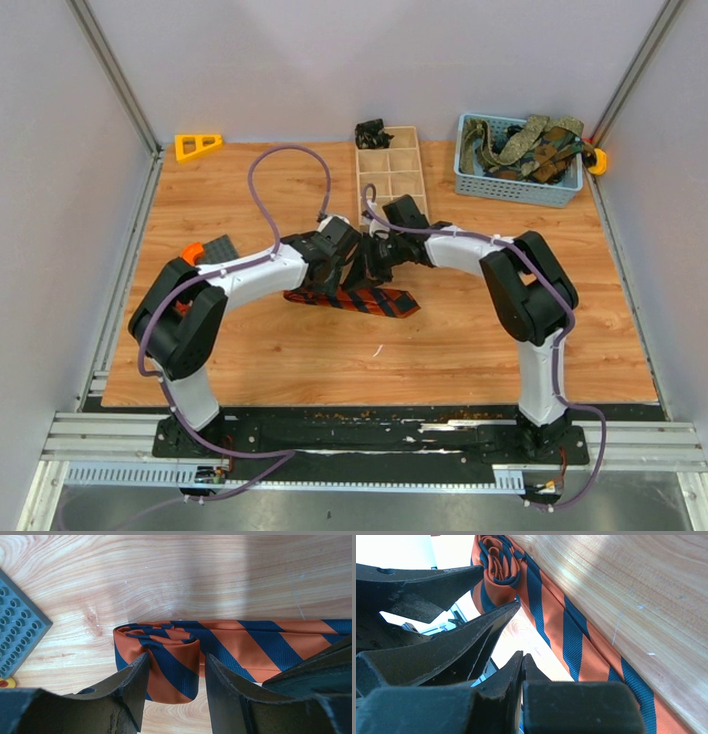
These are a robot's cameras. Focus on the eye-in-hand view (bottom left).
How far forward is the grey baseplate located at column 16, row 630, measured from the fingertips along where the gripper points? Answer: 0.054 meters
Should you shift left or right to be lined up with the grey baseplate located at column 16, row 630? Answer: left
